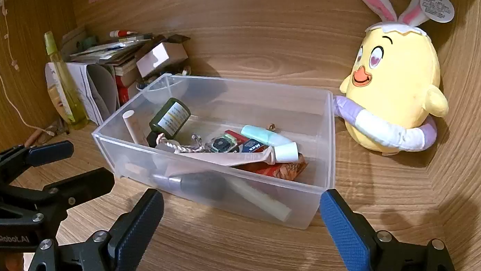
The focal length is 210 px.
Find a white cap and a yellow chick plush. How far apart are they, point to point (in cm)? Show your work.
White cap: at (285, 153), depth ≈ 21.3 cm
Yellow chick plush: at (393, 81), depth ≈ 18.7 cm
Difference in the image plane ≈ 14.6 cm
Depth difference = 21.3 - 18.7 = 2.6 cm
Total distance = √(difference in the image plane² + depth difference²) = √(14.6² + 2.6²) = 14.8 cm
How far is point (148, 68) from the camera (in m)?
0.349
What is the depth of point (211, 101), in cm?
32.4
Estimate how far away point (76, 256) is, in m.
0.055
